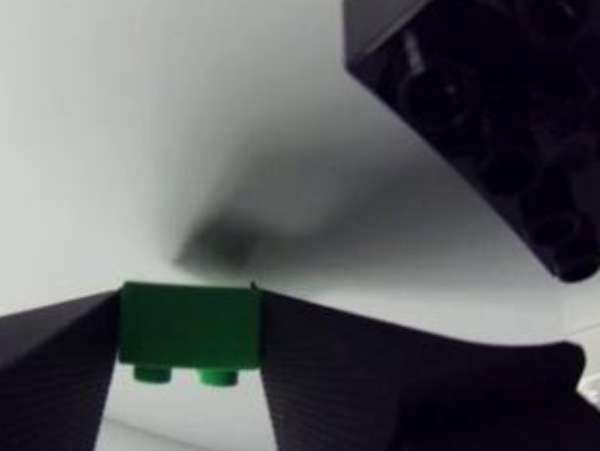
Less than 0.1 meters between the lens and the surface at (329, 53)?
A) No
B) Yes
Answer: B)
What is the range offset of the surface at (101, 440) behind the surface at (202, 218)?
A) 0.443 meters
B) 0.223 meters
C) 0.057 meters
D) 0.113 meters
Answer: A)
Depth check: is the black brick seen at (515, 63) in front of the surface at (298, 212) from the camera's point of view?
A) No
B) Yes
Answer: B)
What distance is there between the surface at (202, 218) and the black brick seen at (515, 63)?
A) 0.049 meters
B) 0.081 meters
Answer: B)
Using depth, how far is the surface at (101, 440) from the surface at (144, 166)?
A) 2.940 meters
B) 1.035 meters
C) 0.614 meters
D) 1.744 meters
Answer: C)
